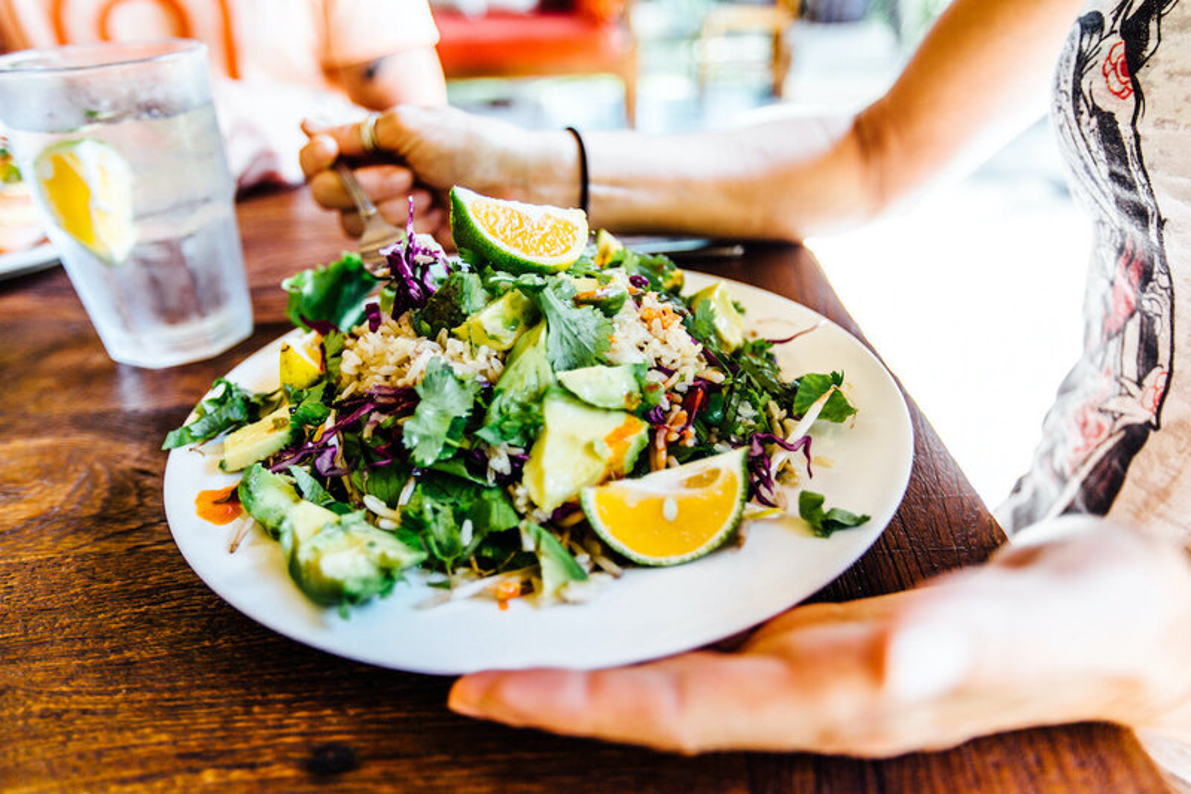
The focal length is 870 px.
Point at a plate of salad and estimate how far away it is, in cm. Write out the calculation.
Pixel: (533, 456)
Edges: (170, 474), (908, 432)
Size in the image = sqrt((908 - 170)**2 + (474 - 432)**2) = 739 px
Actual size ~ 27.1 cm
Depth = focal length * actual size / size in the image = 870 * 27.1 / 739 = 31.9 cm
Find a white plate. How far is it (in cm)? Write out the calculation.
Pixel: (624, 601)
Edges: (219, 595), (904, 487)
Size in the image = sqrt((904 - 219)**2 + (595 - 487)**2) = 693 px
Actual size ~ 21.3 cm
Depth = focal length * actual size / size in the image = 870 * 21.3 / 693 = 26.7 cm
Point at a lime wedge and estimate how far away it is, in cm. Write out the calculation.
Pixel: (517, 233)
Edges: (451, 218), (584, 246)
Size in the image = sqrt((584 - 451)**2 + (246 - 218)**2) = 136 px
Actual size ~ 5.9 cm
Depth = focal length * actual size / size in the image = 870 * 5.9 / 136 = 37.7 cm
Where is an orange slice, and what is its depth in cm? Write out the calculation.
Pixel: (672, 510)
Edges: (594, 529), (748, 489)
Size in the image = sqrt((748 - 594)**2 + (529 - 489)**2) = 159 px
Actual size ~ 5.3 cm
Depth = focal length * actual size / size in the image = 870 * 5.3 / 159 = 29.0 cm
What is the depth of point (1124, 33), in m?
0.362
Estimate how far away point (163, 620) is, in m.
0.297
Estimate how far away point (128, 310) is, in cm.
46.1
